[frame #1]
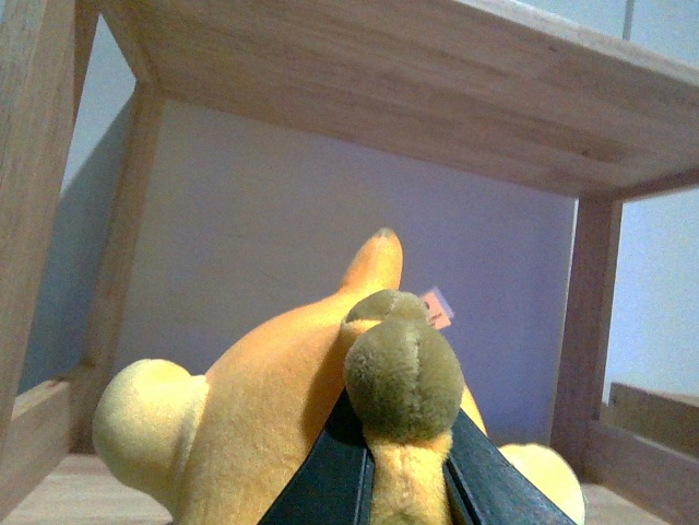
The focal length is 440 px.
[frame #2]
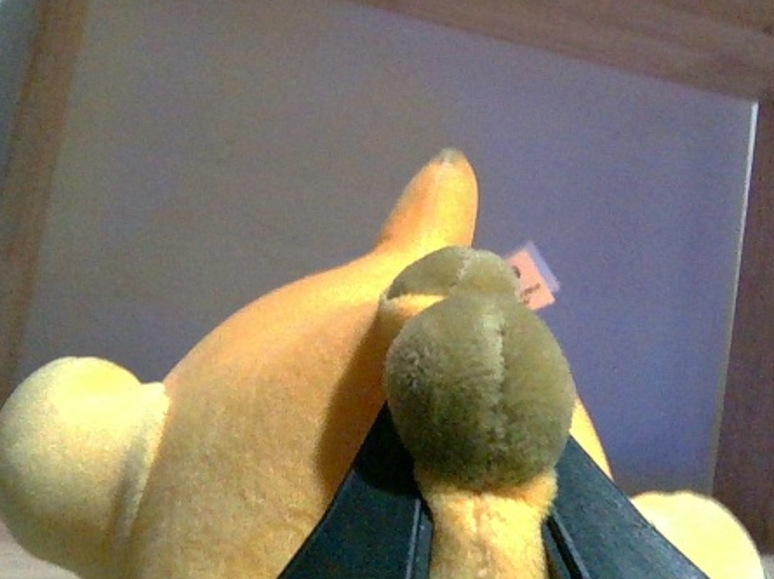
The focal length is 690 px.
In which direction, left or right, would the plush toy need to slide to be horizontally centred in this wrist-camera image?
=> right
